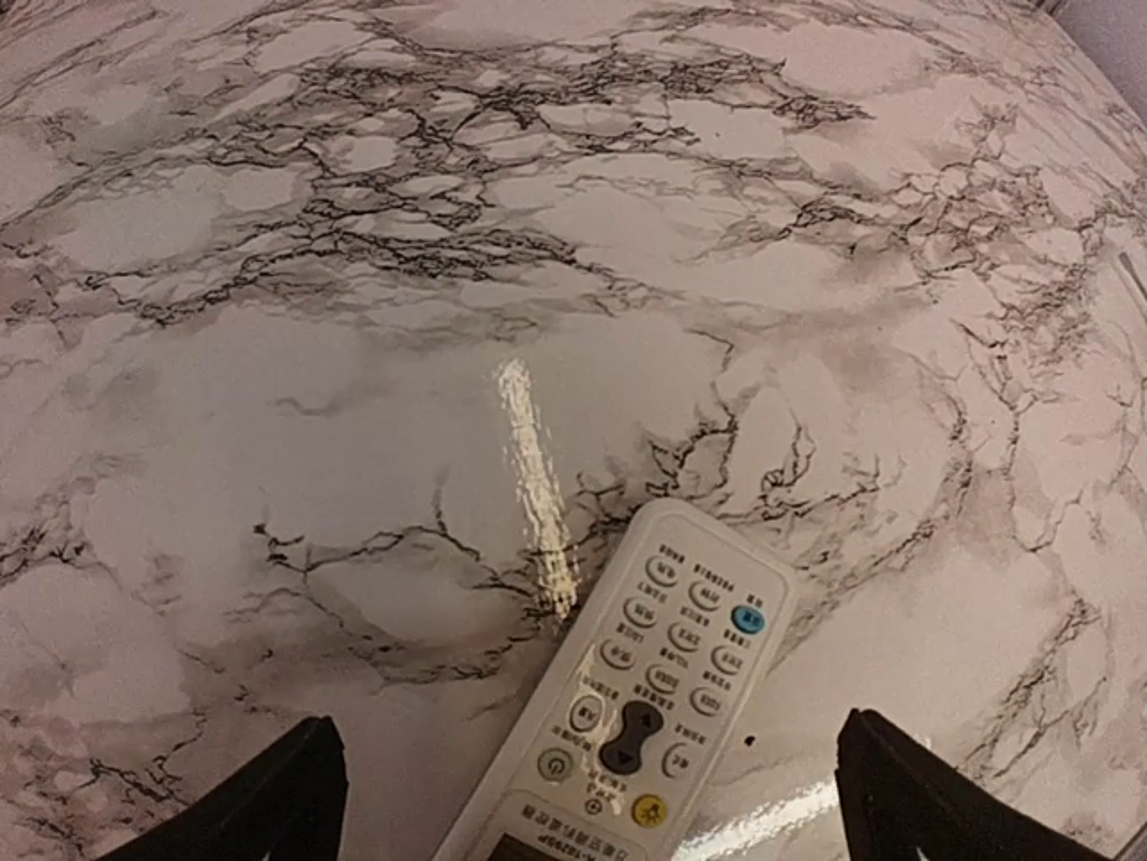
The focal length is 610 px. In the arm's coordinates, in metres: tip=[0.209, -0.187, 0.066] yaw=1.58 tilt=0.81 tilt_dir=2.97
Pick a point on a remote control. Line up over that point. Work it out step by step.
Remote control: pixel (595, 779)
Going straight down, the gripper lands at: (560, 736)
Error right in the picture ~ 0.008 m
Error up in the picture ~ -0.010 m
Picture right, in the arm's axes = (cos(yaw), sin(yaw)) = (cos(1.58), sin(1.58)) = (-0.009, 1.000)
Picture up, in the arm's axes = (-sin(yaw), cos(yaw)) = (-1.000, -0.009)
Move = error right * picture right + error up * picture up = 0.008 * (-0.009, 1.000) + (-0.010) * (-1.000, -0.009) = (0.010, 0.008) m
Target = tip + move = (0.209, -0.187) + (0.010, 0.008) = (0.219, -0.179) m
Length of the move = sqrt(0.010**2 + 0.008**2) = 0.013 m
Lined up already (within 0.02 m)? 0.013 < 0.02, so yes
